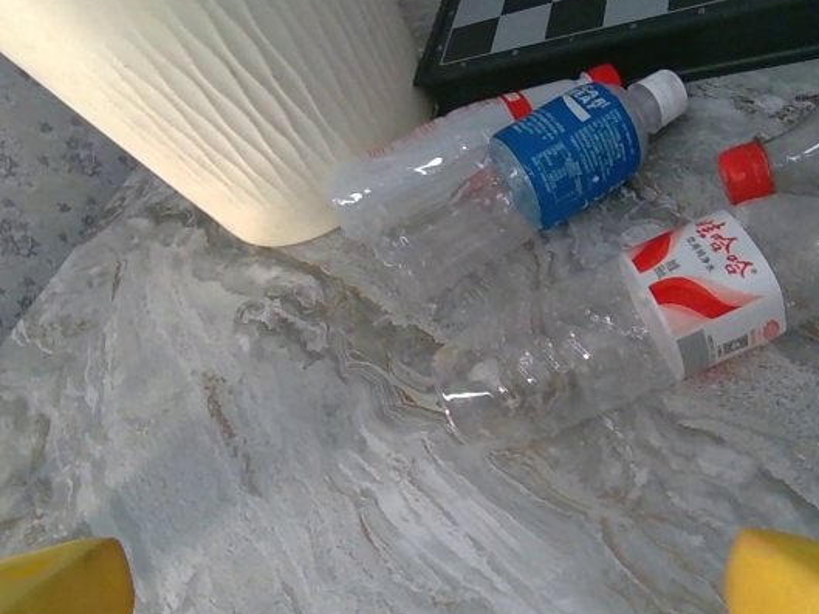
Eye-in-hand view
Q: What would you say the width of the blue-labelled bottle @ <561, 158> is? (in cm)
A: About 6.3cm.
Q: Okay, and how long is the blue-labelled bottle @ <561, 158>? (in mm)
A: About 211mm.
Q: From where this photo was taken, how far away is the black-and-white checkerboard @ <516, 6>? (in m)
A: About 0.445m.
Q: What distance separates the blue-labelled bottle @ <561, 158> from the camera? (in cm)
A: About 33.8cm.
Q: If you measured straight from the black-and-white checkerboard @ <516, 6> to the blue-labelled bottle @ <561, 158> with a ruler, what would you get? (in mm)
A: About 180mm.
